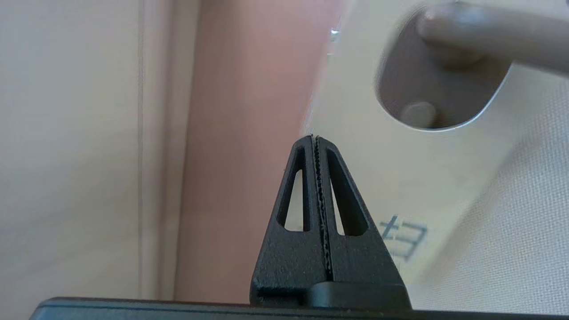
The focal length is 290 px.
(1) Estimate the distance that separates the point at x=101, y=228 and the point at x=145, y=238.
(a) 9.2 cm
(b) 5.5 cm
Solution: (a) 9.2 cm
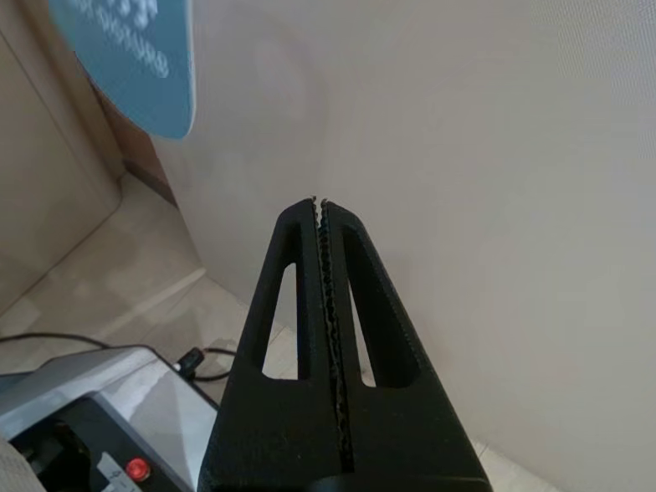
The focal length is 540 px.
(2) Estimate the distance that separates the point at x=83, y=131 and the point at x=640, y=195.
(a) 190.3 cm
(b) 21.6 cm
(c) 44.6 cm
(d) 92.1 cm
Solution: (d) 92.1 cm
